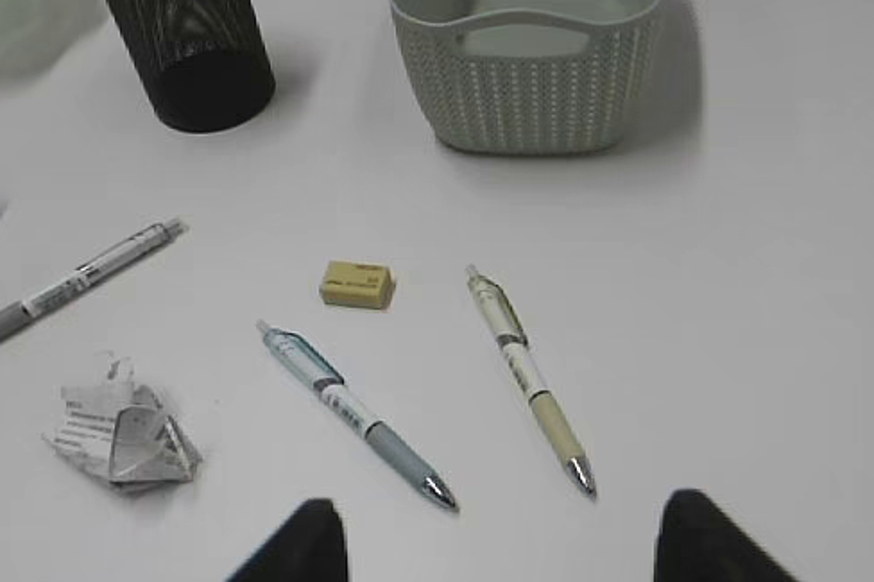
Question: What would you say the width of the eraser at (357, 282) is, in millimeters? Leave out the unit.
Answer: 22

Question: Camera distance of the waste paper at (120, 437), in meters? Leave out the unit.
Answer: 0.373

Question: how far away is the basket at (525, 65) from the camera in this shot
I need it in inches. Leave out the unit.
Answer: 17.7

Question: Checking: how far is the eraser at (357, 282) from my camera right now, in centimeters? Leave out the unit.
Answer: 44.5

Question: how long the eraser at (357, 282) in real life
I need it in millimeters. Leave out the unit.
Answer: 37

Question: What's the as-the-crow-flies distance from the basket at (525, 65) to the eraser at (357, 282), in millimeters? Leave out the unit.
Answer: 140

